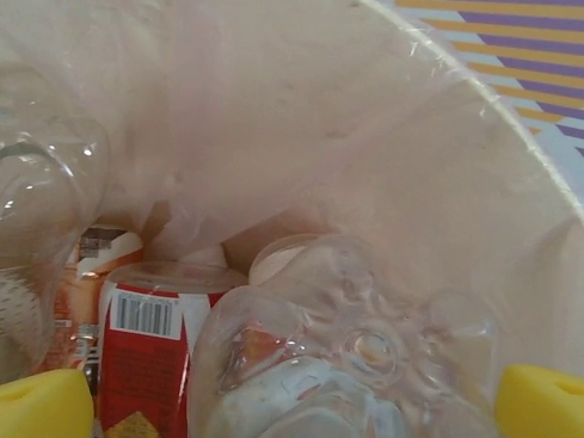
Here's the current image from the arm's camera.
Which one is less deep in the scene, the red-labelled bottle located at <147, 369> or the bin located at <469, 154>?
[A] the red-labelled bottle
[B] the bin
B
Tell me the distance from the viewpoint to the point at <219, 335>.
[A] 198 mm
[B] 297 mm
A
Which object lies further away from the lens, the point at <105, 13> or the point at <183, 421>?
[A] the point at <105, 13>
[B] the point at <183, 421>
B
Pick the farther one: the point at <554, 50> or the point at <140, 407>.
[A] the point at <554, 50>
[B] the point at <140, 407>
B
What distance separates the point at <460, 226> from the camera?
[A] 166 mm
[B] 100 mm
A
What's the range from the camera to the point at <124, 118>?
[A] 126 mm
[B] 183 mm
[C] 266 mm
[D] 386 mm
B
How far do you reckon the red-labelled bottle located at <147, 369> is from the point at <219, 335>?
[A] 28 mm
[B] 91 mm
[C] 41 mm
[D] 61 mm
C
